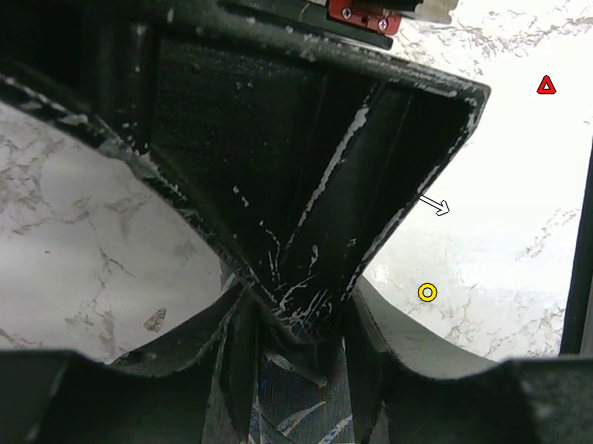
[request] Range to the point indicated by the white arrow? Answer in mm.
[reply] 202
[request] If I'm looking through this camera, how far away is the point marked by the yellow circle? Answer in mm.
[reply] 204
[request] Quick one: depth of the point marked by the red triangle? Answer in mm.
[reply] 210
